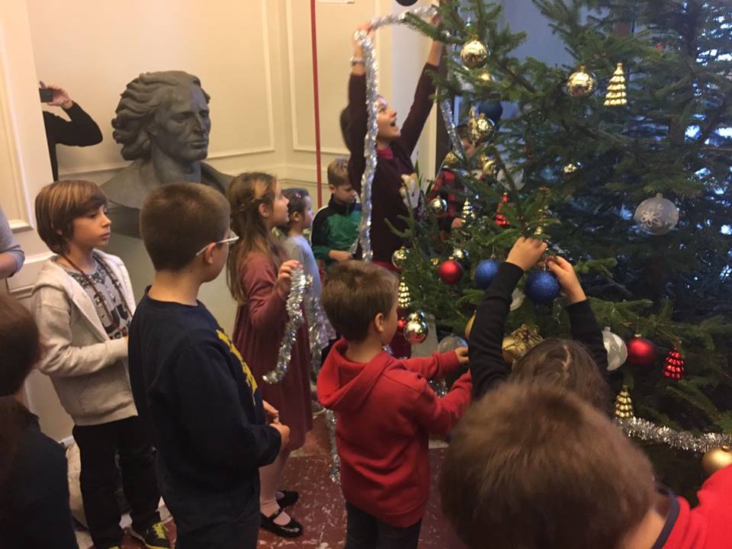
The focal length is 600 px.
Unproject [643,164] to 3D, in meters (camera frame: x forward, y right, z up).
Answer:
(1.57, 0.72, 0.29)

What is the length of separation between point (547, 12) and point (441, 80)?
34 centimetres

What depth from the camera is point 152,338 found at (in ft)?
4.38

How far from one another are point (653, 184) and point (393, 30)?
7.84 feet

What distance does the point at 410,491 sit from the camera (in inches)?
60.6

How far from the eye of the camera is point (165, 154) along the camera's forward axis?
2.83 meters

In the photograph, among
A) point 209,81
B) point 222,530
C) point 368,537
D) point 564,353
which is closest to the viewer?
point 564,353

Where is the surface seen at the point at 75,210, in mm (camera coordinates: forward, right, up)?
(1870, -898, 197)

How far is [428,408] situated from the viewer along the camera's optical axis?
4.75 ft

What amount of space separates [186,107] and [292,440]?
5.11ft

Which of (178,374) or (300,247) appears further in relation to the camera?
(300,247)

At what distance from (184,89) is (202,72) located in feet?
2.84

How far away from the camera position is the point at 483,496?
690mm

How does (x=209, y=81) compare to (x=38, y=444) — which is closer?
(x=38, y=444)

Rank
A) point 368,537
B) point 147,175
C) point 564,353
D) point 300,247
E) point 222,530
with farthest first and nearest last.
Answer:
point 147,175 > point 300,247 > point 368,537 > point 222,530 > point 564,353

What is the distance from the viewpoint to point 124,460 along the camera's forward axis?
210 cm

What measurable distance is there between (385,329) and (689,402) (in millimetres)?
856

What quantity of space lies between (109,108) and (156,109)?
18.4 inches

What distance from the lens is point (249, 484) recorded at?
4.89 ft

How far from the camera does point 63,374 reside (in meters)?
1.86

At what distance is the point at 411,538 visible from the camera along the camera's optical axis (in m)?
1.62

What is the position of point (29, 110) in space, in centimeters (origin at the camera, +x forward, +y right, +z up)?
(233, -130, 63)

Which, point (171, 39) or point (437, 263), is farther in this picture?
point (171, 39)
